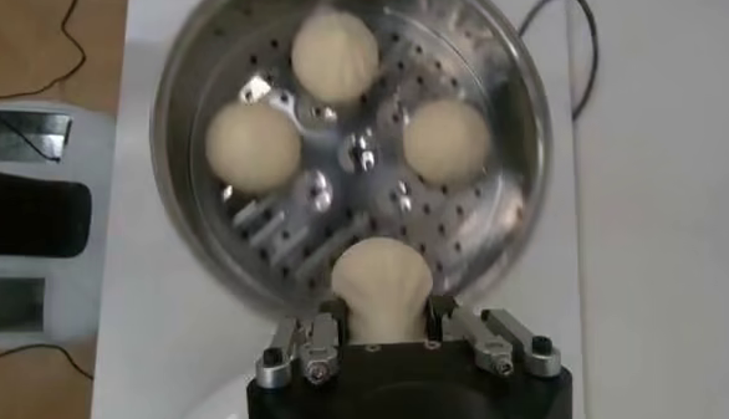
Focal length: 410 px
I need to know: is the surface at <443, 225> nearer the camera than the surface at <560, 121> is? yes
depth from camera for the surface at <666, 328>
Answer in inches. approx. 21.6 inches
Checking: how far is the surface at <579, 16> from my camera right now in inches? approx. 22.8 inches
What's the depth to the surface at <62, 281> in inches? approx. 35.1 inches
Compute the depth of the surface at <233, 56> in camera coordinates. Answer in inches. approx. 13.7 inches
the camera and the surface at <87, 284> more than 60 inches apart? no
